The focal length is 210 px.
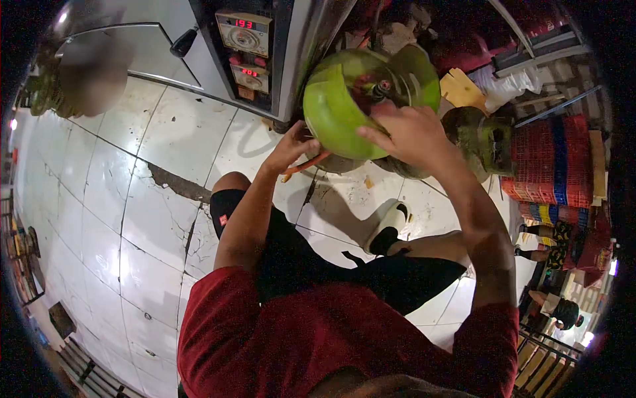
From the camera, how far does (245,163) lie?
0.763 m

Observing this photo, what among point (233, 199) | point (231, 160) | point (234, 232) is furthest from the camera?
point (231, 160)

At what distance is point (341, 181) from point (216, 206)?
0.522 m

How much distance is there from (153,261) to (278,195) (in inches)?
27.50

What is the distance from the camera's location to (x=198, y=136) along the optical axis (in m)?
0.719

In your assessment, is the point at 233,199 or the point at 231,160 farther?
the point at 231,160

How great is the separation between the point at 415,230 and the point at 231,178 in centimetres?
86.5

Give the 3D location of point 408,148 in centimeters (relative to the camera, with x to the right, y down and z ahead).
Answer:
(13.2, -6.2, 25.2)

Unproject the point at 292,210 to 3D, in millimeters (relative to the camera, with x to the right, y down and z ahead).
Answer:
(-79, 65, 812)

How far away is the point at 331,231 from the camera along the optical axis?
2.805 ft

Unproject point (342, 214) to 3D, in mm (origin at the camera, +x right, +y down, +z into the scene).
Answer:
(127, 88, 857)

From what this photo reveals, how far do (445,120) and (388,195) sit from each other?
44.7cm

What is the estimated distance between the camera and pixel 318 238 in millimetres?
813

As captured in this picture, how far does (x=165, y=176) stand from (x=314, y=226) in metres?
0.682

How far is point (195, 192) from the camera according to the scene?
73.2 cm

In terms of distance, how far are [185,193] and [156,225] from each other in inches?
8.72

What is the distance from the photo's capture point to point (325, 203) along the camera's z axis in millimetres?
845

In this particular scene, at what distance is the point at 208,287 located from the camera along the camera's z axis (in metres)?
0.259

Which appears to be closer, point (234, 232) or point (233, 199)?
point (234, 232)

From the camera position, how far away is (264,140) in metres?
0.781

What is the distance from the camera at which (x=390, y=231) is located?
2.655 feet

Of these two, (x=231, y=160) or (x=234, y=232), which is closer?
(x=234, y=232)

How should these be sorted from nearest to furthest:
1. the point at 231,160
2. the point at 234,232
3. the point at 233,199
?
the point at 234,232
the point at 233,199
the point at 231,160
